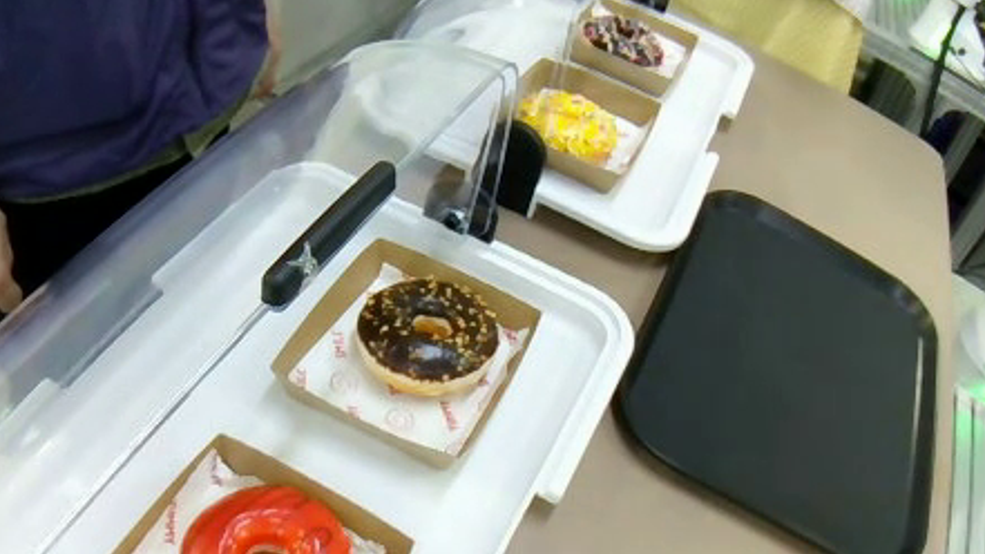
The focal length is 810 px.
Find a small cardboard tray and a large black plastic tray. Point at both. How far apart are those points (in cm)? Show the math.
Small cardboard tray: pixel (517, 316), depth ≈ 55.7 cm
Large black plastic tray: pixel (778, 385), depth ≈ 57.2 cm
Offset across the image ≈ 21.6 cm
Depth offset = 57.2 − 55.7 = 1.5 cm
Straight-line distance = √(offset across the image² + depth offset²) = √(21.6² + 1.5²) = 21.7 cm
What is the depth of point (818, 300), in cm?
64.1
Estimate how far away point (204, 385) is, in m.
0.517
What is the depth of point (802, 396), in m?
0.568
